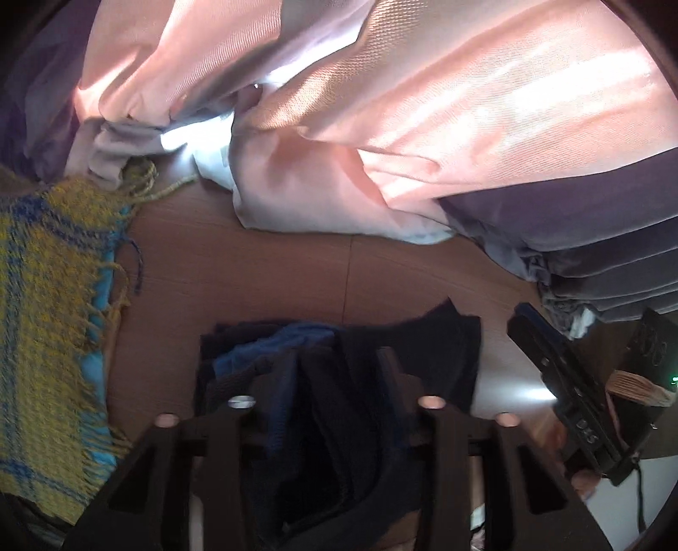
Please tell me the depth of the surface at (156, 381) as seen from the camera. I need it in millimeters. Use a full sentence.
The camera sees the surface at (156, 381) at a depth of 226 millimeters.
Please tell me the depth of the surface at (417, 104) as seen from the camera. I need it in millimeters. Use a full sentence.
The camera sees the surface at (417, 104) at a depth of 160 millimeters.
Please tell me the depth of the surface at (131, 383) as seen from the camera. I need it in millimeters. Use a full sentence.
The camera sees the surface at (131, 383) at a depth of 210 millimeters.
Please tell me the depth of the surface at (229, 338) as seen from the camera. I need it in millimeters. Use a full sentence.
The camera sees the surface at (229, 338) at a depth of 248 millimeters.
Please tell me the depth of the surface at (166, 380) as seen from the camera. I need it in millimeters. Use a full sentence.
The camera sees the surface at (166, 380) at a depth of 231 millimeters.
Please tell me the depth of the surface at (539, 408) as seen from the camera. I need it in millimeters. Use a full sentence.
The camera sees the surface at (539, 408) at a depth of 542 millimeters.
Estimate depth: the surface at (434, 90). I need it in millimeters. Use a full sentence.
The camera sees the surface at (434, 90) at a depth of 143 millimeters.
